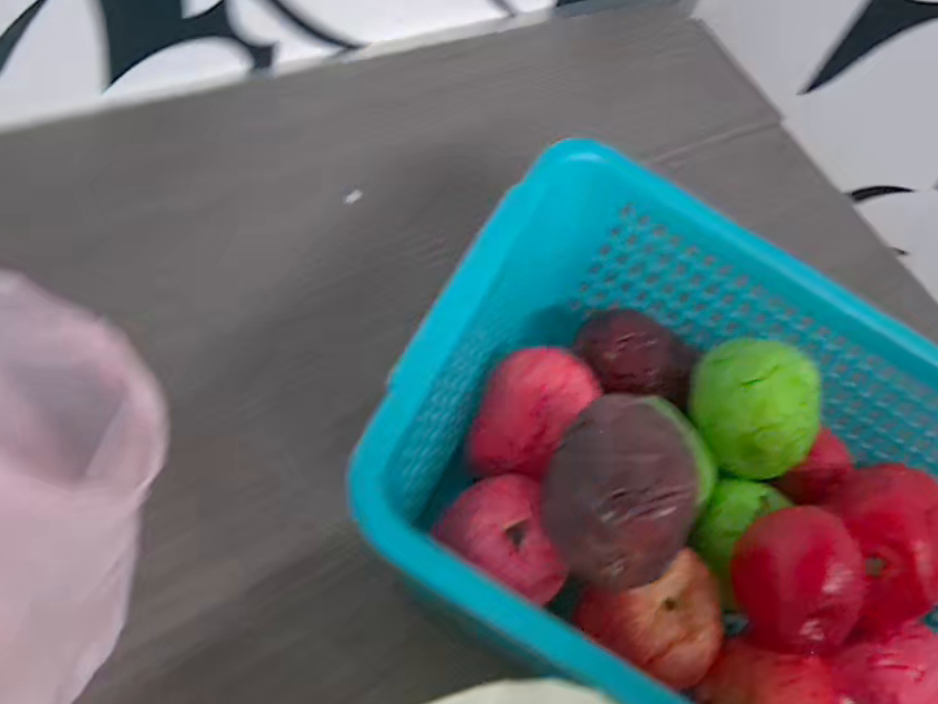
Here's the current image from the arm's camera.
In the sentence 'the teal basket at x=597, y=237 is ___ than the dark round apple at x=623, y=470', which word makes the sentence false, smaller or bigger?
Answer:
smaller
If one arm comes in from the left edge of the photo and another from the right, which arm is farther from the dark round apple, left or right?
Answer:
left
